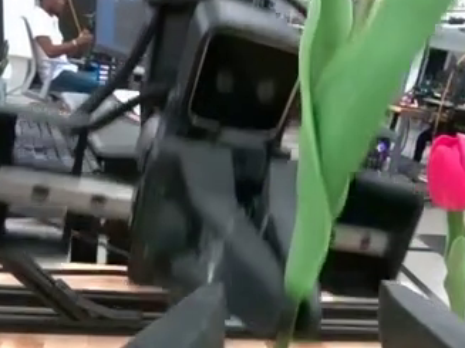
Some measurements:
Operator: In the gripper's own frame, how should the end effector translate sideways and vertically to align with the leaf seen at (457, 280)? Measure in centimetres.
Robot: Right: 12.1 centimetres, down: 8.8 centimetres.
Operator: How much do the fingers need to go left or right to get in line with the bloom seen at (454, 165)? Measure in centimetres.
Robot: Right: 10.9 centimetres.
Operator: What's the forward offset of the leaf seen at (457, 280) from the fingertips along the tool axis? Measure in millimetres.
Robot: 180 millimetres.
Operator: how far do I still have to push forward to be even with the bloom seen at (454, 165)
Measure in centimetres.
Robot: 18.3 centimetres.
